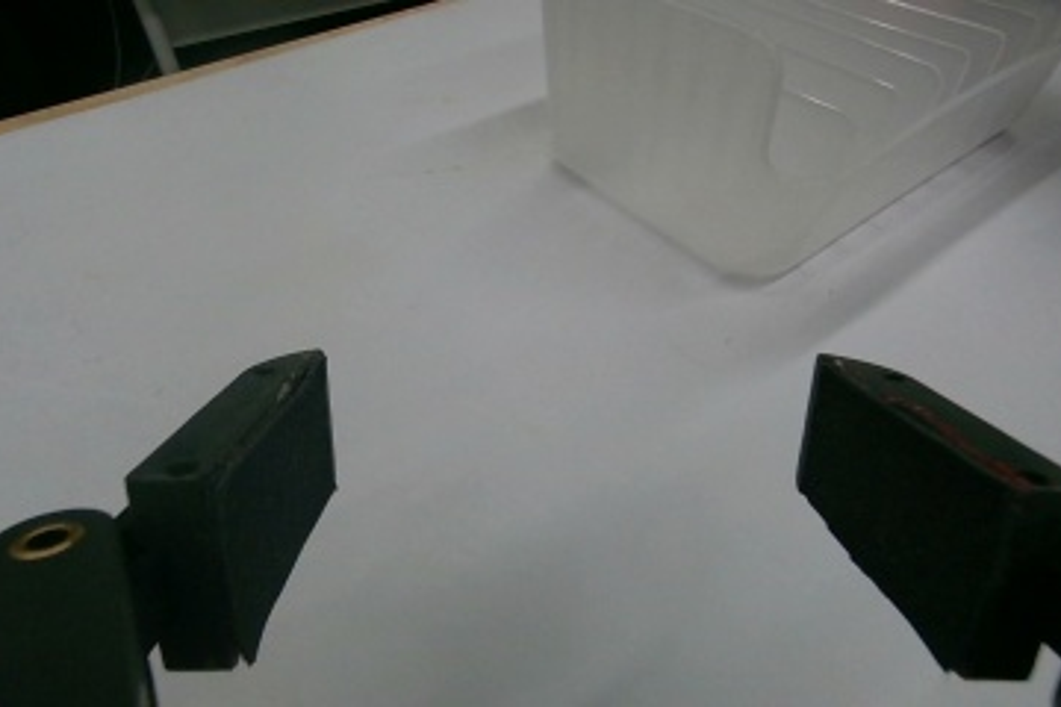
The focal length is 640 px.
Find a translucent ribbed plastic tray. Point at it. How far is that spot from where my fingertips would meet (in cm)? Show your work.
Where the fingertips would meet: pixel (558, 396), depth ≈ 11.4 cm
Translucent ribbed plastic tray: pixel (758, 113), depth ≈ 19.5 cm
Forward = object depth − fingertip depth = 19.5 − 11.4 = 8.1 cm
Right of the fingertips ≈ 6.8 cm
Down from the fingertips ≈ -8.1 cm
Total distance = √(forward² + right² + down²) = √(8.1² + 6.8² + (-8.1)²) = 13.3 cm
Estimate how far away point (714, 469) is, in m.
0.194
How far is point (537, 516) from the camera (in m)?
0.185
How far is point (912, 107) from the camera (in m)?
0.236
